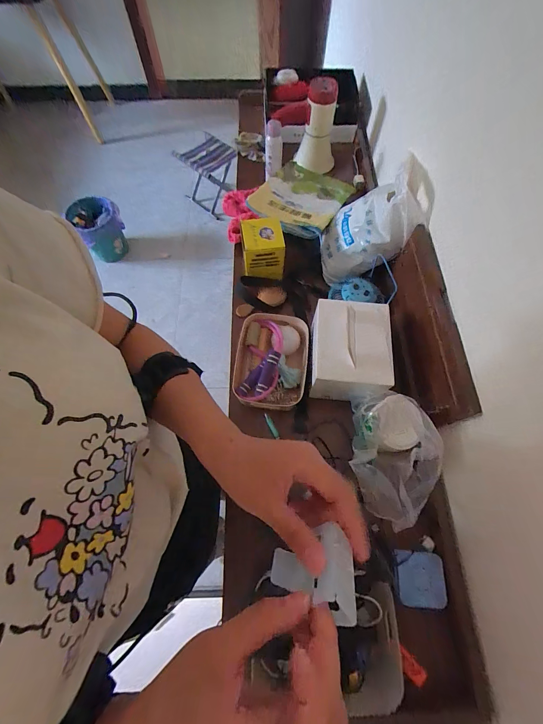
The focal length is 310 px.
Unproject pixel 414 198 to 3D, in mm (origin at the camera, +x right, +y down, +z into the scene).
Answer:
(293, -334, 629)

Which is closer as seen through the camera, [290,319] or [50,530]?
[50,530]

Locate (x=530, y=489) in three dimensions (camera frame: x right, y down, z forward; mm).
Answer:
(437, 216, 518)

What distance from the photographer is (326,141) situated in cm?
93.7

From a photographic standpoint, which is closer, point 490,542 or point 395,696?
point 395,696

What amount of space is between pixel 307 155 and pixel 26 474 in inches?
45.63

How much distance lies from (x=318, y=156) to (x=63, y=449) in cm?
113.9

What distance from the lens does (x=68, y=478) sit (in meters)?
0.216

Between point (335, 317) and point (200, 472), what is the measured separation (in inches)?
15.47

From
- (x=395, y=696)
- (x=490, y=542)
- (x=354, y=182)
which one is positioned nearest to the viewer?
(x=395, y=696)

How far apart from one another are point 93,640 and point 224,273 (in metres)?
1.811

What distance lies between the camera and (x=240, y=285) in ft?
2.432

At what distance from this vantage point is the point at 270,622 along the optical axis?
18.5cm

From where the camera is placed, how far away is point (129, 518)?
271mm

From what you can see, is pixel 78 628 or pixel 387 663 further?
pixel 387 663

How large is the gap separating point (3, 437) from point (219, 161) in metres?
2.261

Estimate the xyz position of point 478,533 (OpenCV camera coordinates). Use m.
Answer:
(0.352, 0.292, 0.522)

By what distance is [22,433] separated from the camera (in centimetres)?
18.9

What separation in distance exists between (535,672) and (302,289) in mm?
739

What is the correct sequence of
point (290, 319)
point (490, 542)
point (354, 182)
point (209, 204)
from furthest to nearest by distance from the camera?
point (209, 204), point (354, 182), point (290, 319), point (490, 542)

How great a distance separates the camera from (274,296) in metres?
0.756

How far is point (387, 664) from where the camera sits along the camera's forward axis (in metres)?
0.465

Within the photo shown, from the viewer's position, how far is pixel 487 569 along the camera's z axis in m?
0.499
